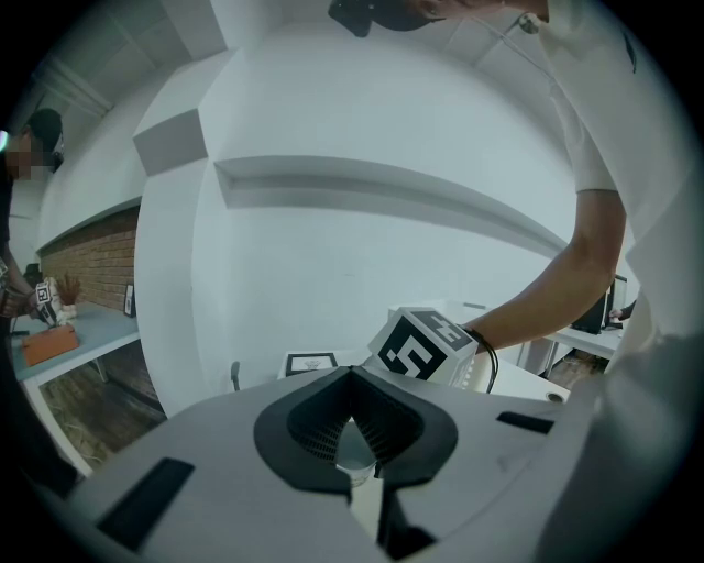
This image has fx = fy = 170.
**Question:** Estimate how far from the lens the point at column 284, row 315 is. Answer in cm. No need to be exact.
**Answer:** 72

**Question:** Depth check: is the point at column 222, row 302 in front of the point at column 293, row 354 from the camera's point of view?
**Answer:** no

**Question:** For the log: distance between the point at column 284, row 315 and the point at column 322, row 184, in cm? No need to be exact.
**Answer:** 62

**Question:** what is distance between the point at column 281, row 284 and the point at column 336, row 355
Answer in cm. No need to be exact.
**Answer:** 39

**Question:** Guess how far the point at column 205, row 346 is from the lens. Answer in cm. No need to be exact.
**Answer:** 51

**Question:** how about the point at column 336, row 355, is it farther than 100 cm from the camera
**Answer:** no

**Question:** how far is it the point at column 205, row 346 to the point at column 293, row 354
Answer in cm. No need to be exact.
**Answer:** 39

